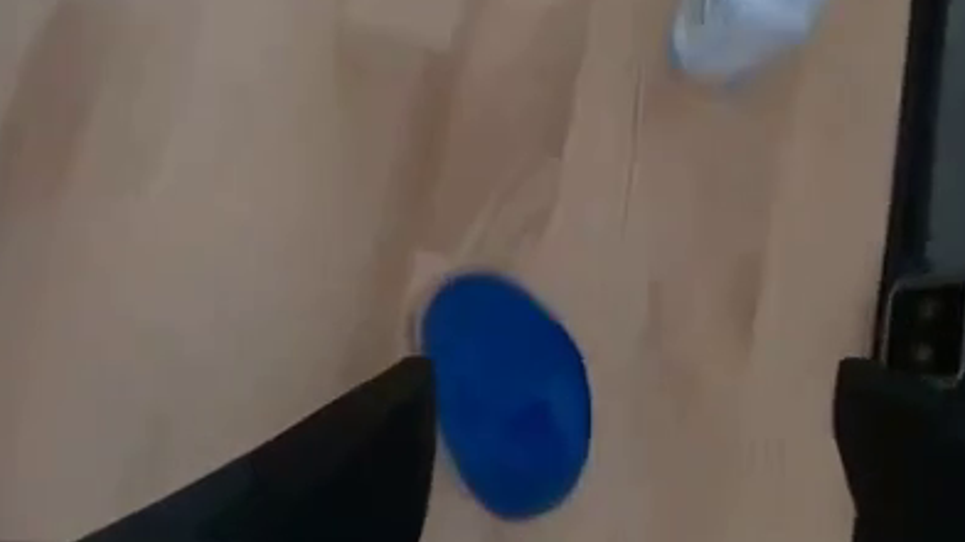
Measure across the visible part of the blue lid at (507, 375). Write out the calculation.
Real span ~ 6.7 cm
Endpoints: (490, 275), (532, 515)
Apparent span = sqrt((532 - 490)**2 + (515 - 275)**2) = 244 px
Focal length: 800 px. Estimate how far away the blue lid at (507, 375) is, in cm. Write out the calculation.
Distance from the camera = focal length * real span / apparent span = 800 * 6.7 / 244 = 22.0 cm
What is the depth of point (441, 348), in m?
0.217
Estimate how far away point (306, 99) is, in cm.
29.4
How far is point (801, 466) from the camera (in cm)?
32.7
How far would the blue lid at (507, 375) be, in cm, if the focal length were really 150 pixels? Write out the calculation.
Distance from the camera = focal length * real span / apparent span = 150 * 6.7 / 244 = 4.1 cm
